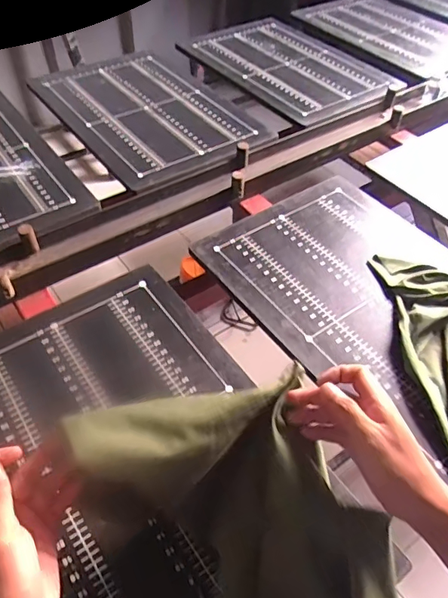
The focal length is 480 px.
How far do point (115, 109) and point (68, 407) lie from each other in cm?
80.0

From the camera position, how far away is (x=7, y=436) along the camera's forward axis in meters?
0.632

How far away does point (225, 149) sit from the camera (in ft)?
3.444

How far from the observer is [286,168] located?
40.34 inches

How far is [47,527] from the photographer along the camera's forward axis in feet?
1.271

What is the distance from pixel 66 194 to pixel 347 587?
81.8 centimetres

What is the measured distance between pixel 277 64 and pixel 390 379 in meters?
1.010

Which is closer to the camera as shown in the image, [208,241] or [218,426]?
[218,426]

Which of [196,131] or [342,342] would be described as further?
[196,131]

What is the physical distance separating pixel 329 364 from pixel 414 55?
1158 mm

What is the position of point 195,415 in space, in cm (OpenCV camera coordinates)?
(-2.3, 9.7, 39.5)

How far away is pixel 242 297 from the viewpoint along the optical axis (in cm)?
79.6

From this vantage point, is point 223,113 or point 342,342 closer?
point 342,342

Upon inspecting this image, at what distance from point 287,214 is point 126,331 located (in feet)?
1.320

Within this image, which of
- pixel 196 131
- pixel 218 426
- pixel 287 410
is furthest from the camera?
pixel 196 131

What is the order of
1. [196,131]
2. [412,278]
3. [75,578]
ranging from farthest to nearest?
[196,131], [412,278], [75,578]

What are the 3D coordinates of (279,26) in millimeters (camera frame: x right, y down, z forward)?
(175, -861, 1504)

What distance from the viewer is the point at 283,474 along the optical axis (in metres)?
0.432

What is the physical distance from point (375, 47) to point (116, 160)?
3.074 feet

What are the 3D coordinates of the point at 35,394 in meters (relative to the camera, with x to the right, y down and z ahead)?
(-0.268, 0.135, 0.675)

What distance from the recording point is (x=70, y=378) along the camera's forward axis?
69.3 cm

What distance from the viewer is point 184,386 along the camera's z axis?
68.4 cm

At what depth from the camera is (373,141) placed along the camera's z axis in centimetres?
122.0
